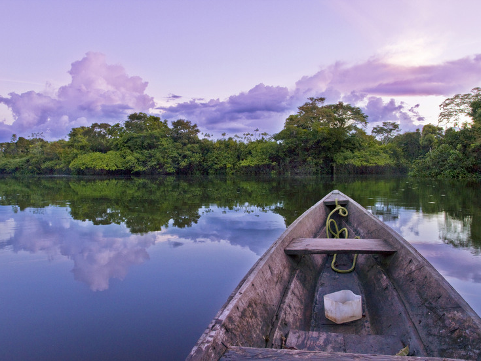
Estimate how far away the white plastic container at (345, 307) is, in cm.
201.0
